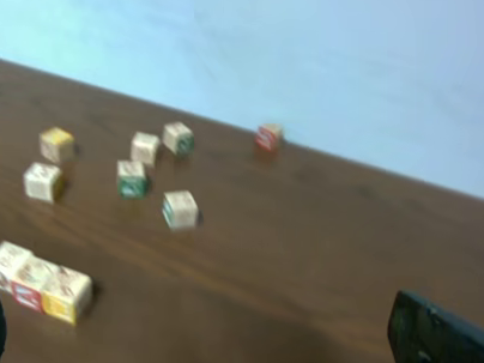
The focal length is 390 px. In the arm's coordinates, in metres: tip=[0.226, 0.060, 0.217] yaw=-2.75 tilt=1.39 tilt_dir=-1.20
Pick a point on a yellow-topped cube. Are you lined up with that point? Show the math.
Yellow-topped cube: at (56, 139)
Going straight down, the gripper lands: below the picture
Gap right in the picture ~ -0.155 m
Gap up in the picture ~ 0.380 m
Picture right, in the arm's axes = (cos(yaw), sin(yaw)) = (cos(-2.75), sin(-2.75)) = (-0.924, -0.382)
Picture up, in the arm's axes = (-sin(yaw), cos(yaw)) = (0.382, -0.924)
Move = gap right * picture right + gap up * picture up = -0.155 * (-0.924, -0.382) + 0.380 * (0.382, -0.924) = (0.288, -0.292) m
Target = tip + move = (0.226, 0.060) + (0.288, -0.292) = (0.514, -0.232) m
Distance to move = sqrt(0.288**2 + (-0.292)**2) = 0.410 m
Lined up (within 0.02 m)? 0.410 >= 0.02, so no
